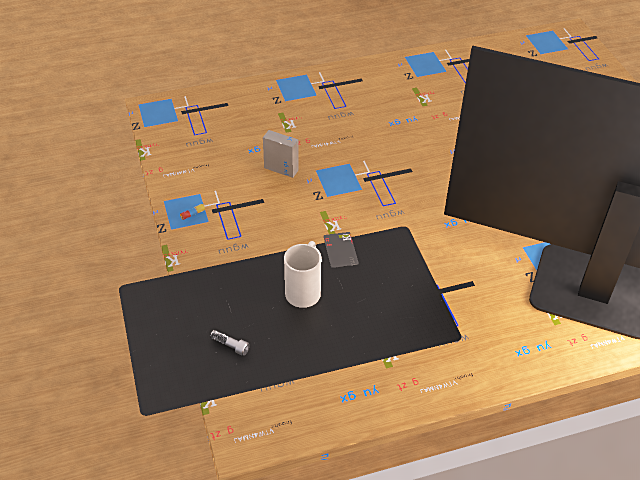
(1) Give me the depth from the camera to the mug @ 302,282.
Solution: 1.54 m
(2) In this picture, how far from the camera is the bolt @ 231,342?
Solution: 1.52 m
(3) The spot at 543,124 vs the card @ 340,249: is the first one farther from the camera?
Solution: no
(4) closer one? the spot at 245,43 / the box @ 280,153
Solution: the box @ 280,153
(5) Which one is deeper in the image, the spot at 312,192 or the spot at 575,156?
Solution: the spot at 312,192
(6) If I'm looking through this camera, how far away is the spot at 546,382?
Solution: 1.49 m
